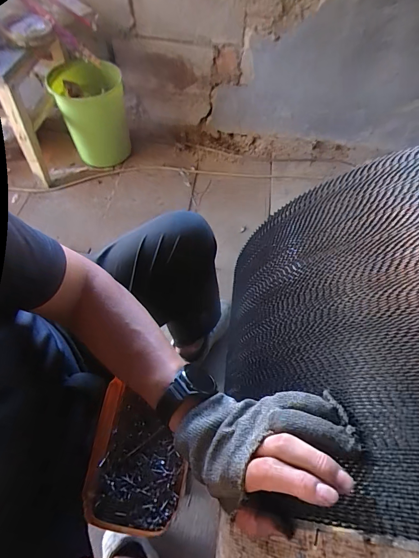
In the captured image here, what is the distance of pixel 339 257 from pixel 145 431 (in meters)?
0.345

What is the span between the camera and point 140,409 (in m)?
0.474

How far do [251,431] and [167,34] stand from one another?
125.8 cm

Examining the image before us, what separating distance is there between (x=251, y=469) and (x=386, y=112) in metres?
1.557

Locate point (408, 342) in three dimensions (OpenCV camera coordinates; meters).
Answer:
(0.174, 0.056, 0.292)

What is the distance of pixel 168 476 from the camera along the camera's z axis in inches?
17.34

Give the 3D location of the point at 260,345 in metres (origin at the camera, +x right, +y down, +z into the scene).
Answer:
(0.064, 0.083, 0.415)

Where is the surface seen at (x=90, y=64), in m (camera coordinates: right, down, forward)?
(-0.377, -0.679, 1.053)

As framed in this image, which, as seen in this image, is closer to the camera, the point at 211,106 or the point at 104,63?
the point at 104,63

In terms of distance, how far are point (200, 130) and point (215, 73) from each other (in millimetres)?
250

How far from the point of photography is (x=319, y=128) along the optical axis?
4.890ft

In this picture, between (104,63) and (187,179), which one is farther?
(187,179)

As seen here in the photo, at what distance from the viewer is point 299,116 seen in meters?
1.452

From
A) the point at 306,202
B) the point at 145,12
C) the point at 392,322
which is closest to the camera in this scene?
the point at 392,322

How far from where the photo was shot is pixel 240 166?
1.325 meters

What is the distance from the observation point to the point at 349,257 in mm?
363

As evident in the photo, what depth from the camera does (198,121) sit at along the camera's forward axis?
1.410m

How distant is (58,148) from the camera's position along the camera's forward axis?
135.2cm

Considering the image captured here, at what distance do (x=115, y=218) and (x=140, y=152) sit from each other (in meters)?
0.323

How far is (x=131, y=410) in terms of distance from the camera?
18.73 inches

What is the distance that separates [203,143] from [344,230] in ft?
3.941

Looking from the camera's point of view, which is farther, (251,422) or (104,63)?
(104,63)

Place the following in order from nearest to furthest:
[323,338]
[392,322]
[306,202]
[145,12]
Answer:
[392,322] < [323,338] < [306,202] < [145,12]
